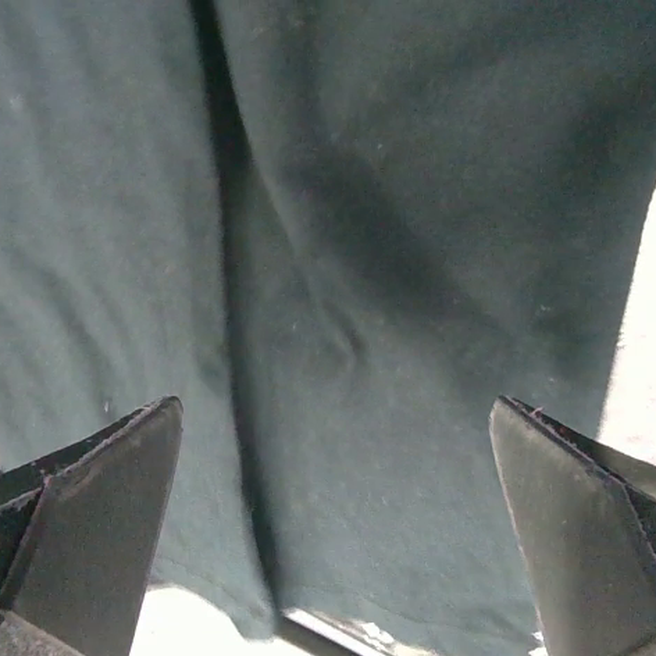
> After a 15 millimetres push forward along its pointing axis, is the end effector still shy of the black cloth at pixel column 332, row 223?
yes
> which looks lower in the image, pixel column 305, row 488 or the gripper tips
pixel column 305, row 488
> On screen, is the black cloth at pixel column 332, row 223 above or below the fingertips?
above
